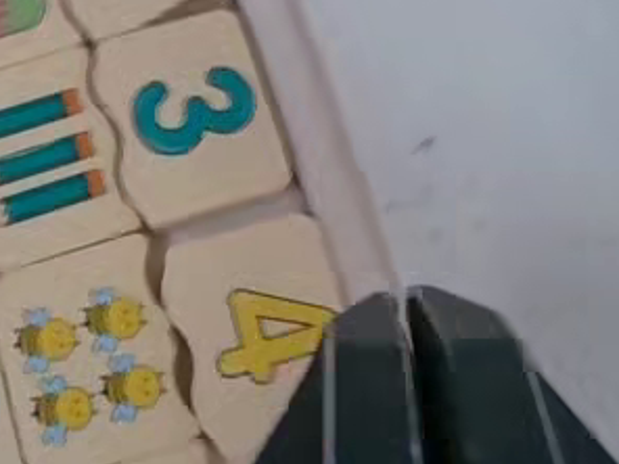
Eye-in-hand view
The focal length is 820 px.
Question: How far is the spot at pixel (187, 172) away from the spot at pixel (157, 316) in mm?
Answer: 25 mm

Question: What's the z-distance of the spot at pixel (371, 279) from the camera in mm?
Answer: 139 mm

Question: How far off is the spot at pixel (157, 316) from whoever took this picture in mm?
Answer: 135 mm

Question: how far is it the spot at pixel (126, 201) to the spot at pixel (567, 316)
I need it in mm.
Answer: 77 mm

